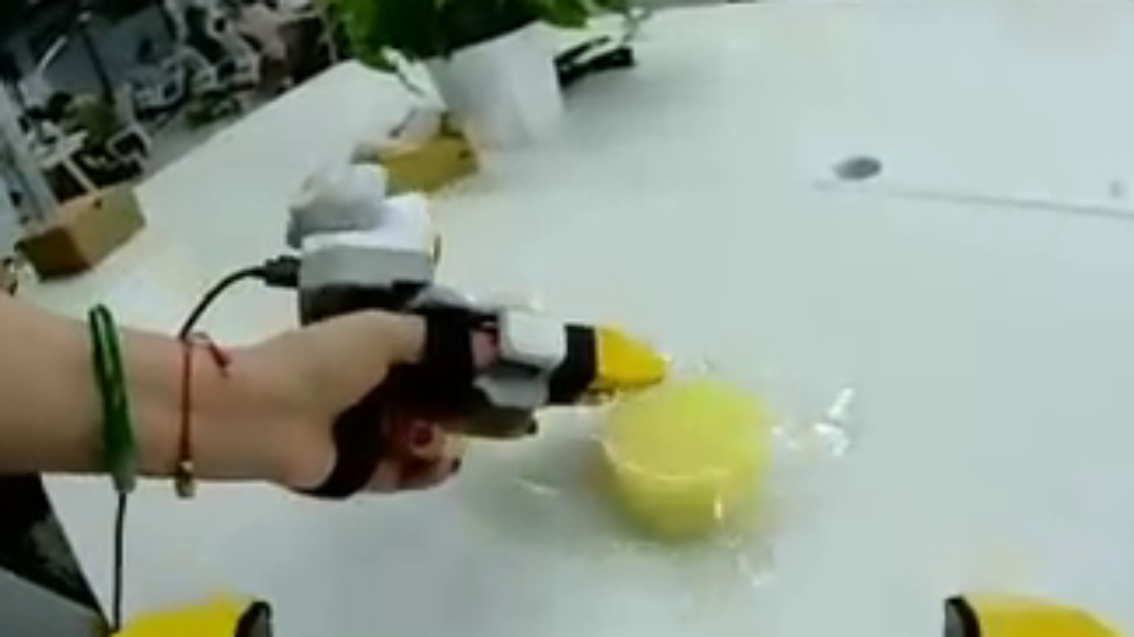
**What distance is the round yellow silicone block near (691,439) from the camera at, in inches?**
Looks like 12.9 in.

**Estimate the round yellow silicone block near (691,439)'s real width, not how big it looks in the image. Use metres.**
0.072 m, roughly.

